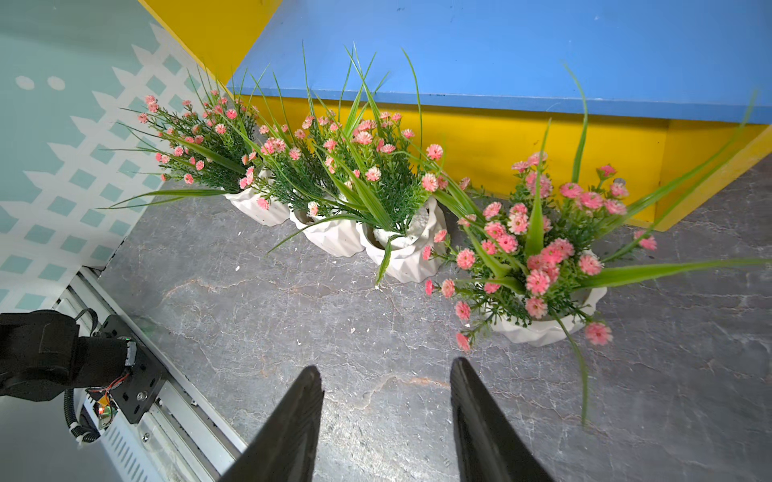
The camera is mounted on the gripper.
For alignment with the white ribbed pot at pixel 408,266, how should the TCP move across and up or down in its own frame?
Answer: 2.7 centimeters to the right, then 6.2 centimeters down
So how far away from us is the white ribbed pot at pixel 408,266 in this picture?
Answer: 27.3 centimeters
